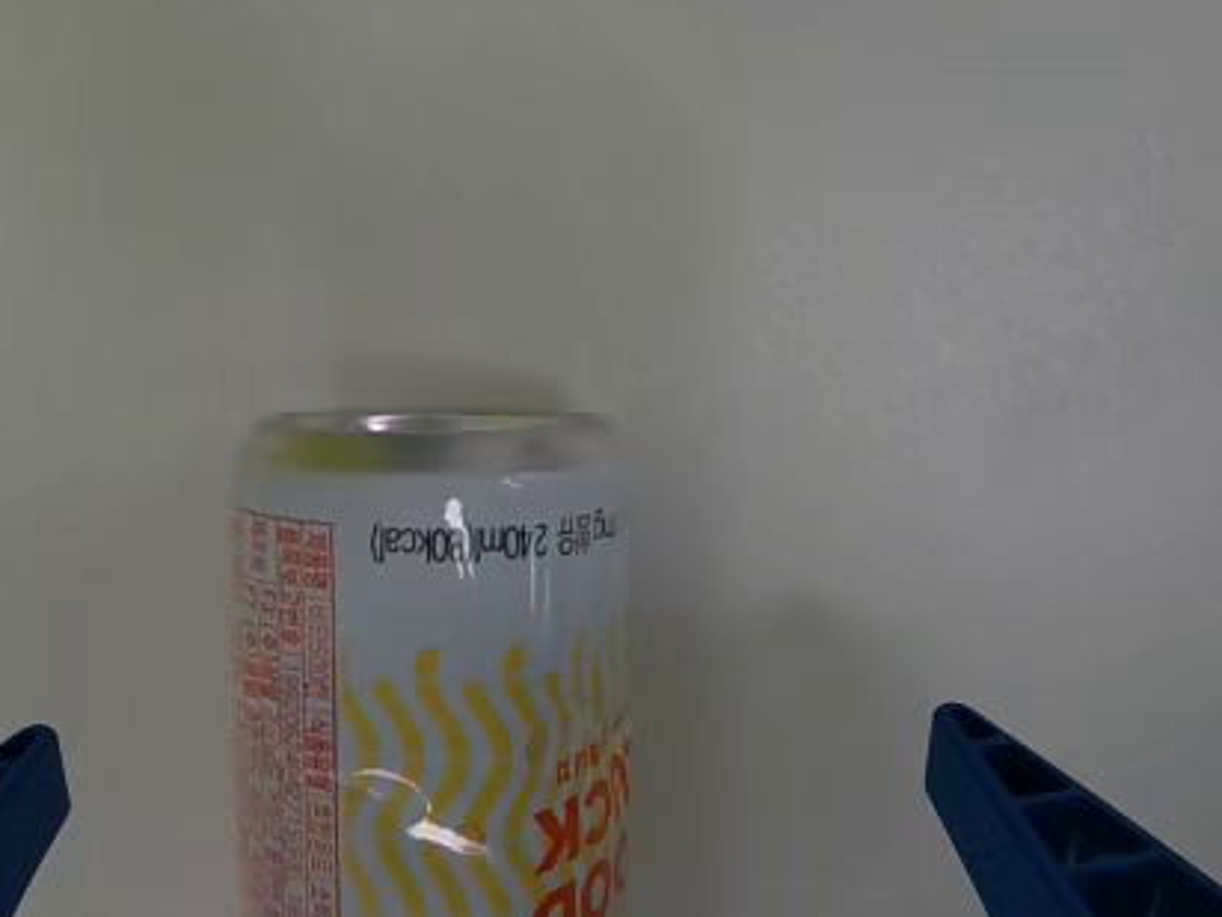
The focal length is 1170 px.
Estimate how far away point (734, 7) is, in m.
0.172
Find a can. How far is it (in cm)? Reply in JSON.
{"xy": [437, 856], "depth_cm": 13.5}
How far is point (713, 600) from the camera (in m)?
0.176
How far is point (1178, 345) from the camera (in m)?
0.165
